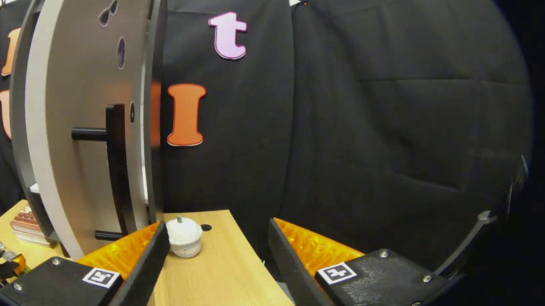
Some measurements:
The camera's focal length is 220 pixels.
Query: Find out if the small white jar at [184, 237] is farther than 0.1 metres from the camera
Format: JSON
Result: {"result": true}
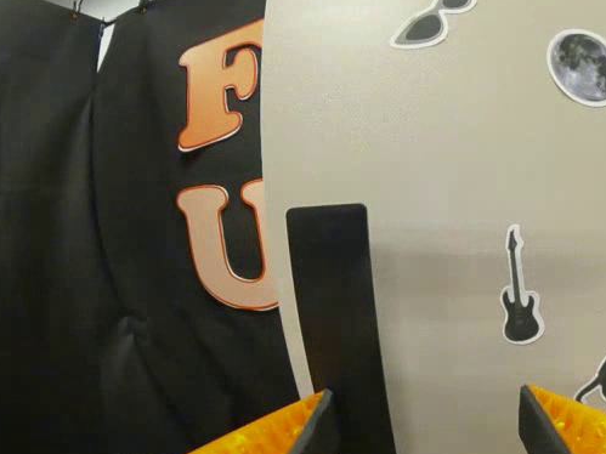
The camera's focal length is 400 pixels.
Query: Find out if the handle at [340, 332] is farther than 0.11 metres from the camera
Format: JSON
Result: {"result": true}
